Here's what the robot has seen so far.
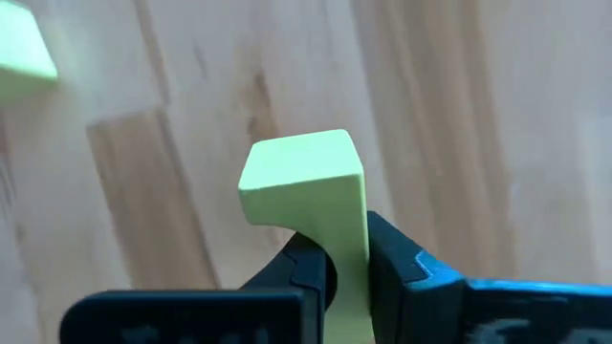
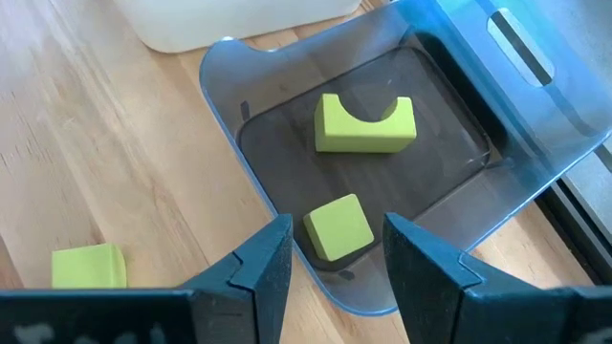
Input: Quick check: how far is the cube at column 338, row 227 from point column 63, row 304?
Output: Close to 0.150 m.
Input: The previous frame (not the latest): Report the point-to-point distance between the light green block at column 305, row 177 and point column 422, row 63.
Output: 0.090 m
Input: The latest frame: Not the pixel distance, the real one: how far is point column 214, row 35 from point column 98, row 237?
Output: My estimate is 0.147 m.
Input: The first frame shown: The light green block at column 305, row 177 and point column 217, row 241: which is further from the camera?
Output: My answer is point column 217, row 241.
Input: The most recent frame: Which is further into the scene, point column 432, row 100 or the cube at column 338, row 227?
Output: Point column 432, row 100 is deeper.
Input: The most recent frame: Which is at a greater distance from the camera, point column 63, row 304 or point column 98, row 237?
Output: Point column 98, row 237 is further away.
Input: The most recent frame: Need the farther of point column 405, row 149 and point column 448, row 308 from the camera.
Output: Point column 405, row 149, I'd say.
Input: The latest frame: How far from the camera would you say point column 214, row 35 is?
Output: Around 0.212 m.
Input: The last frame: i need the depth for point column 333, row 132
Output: Approximately 0.192 m.
